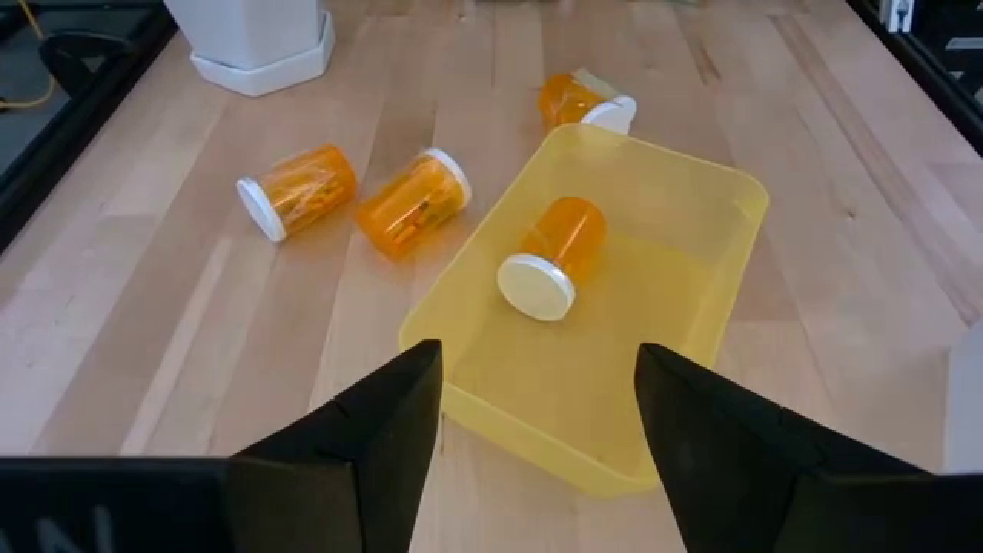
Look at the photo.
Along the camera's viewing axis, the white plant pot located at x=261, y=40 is forty-two centimetres out.
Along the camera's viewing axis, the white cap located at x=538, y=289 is twenty-eight centimetres out.
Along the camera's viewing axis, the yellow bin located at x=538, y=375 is twenty-eight centimetres out.
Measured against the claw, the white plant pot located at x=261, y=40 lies left.
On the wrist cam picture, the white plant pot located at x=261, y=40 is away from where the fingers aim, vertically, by eleven centimetres up.
